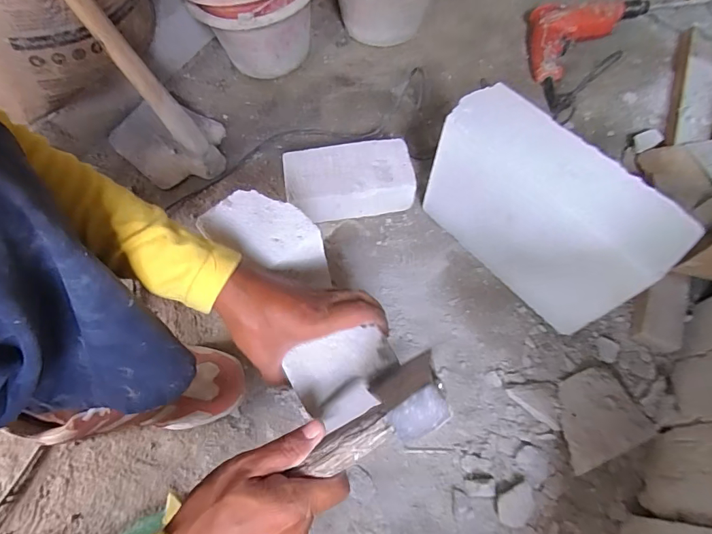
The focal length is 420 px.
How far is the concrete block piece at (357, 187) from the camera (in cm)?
67.9
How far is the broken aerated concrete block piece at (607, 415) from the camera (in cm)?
52.9
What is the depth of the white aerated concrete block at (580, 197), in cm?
56.4
